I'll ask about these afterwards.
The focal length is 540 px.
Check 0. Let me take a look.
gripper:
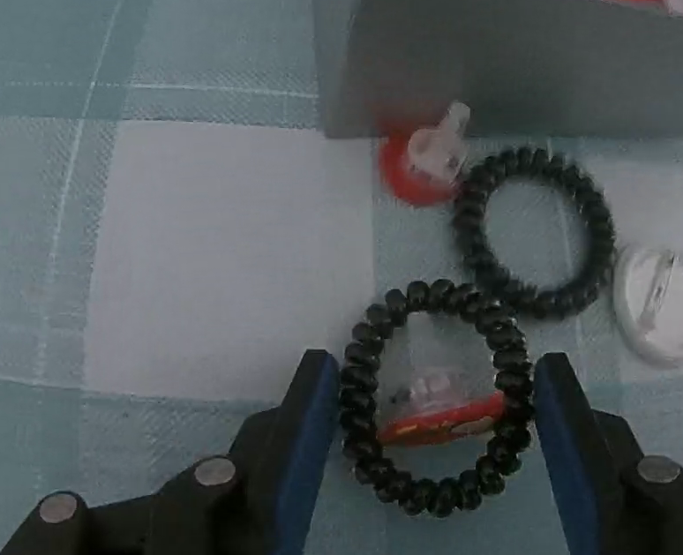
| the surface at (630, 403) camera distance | 139 millimeters |
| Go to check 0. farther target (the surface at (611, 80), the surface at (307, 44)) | the surface at (307, 44) |
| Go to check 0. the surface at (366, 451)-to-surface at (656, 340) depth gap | 27 millimeters |
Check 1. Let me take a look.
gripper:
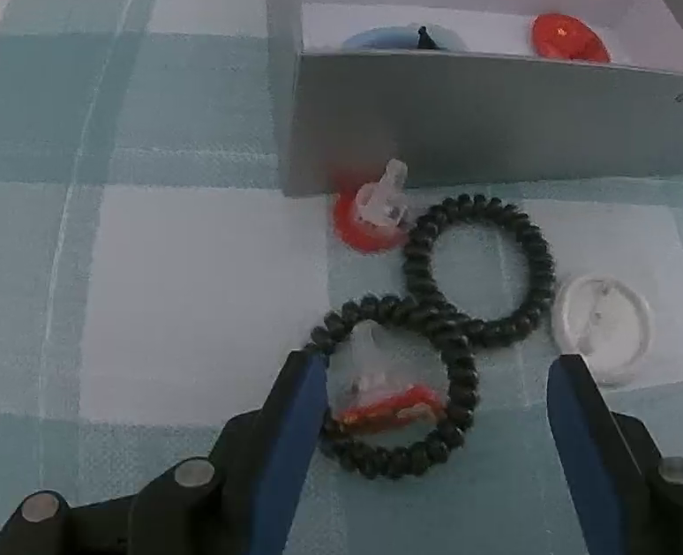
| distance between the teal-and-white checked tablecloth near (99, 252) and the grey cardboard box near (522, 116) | 136 millimeters |
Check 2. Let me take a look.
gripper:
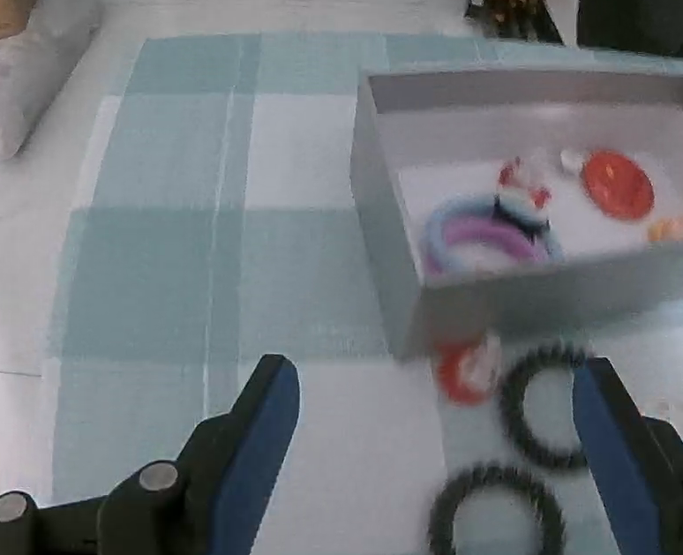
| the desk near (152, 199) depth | 239 millimeters |
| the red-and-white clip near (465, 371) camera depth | 196 millimeters |
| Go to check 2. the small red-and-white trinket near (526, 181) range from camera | 252 millimeters |
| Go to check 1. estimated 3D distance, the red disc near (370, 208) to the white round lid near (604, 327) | 89 millimeters |
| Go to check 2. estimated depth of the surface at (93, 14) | 898 millimeters |
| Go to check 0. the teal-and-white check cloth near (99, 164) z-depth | 139 millimeters |
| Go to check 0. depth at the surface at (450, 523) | 124 millimeters |
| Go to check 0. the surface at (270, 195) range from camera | 144 millimeters |
